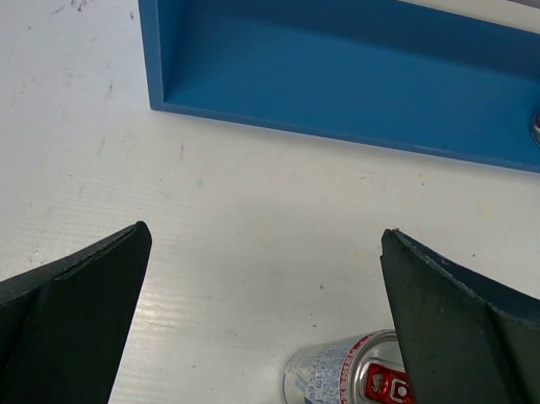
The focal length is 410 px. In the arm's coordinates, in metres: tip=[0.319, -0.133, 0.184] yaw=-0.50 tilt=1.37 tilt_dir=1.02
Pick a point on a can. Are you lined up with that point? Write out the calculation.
Can: pixel (349, 394)
Where the gripper would land, going straight down: (214, 316)
Error right in the image ~ 0.047 m
Error up in the image ~ -0.051 m
Image right, in the arm's axes = (cos(yaw), sin(yaw)) = (cos(-0.50), sin(-0.50)) = (0.878, -0.479)
Image up, in the arm's axes = (-sin(yaw), cos(yaw)) = (0.479, 0.878)
Move = error right * image right + error up * image up = 0.047 * (0.878, -0.479) + (-0.051) * (0.479, 0.878) = (0.017, -0.067) m
Target = tip + move = (0.319, -0.133) + (0.017, -0.067) = (0.336, -0.200) m
Distance to move = sqrt(0.017**2 + (-0.067)**2) = 0.069 m
Lined up (within 0.02 m)? 0.069 >= 0.02, so no
